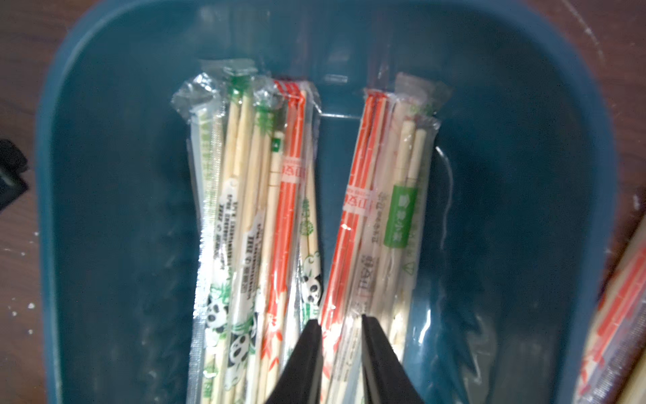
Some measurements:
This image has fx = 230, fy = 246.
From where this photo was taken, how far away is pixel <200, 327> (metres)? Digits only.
0.130
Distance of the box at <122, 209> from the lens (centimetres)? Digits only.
9.8
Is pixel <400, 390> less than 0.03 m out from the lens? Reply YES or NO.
NO
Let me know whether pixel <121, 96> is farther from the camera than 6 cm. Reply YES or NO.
YES
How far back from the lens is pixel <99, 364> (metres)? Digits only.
0.093
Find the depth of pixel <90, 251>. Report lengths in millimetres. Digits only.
89
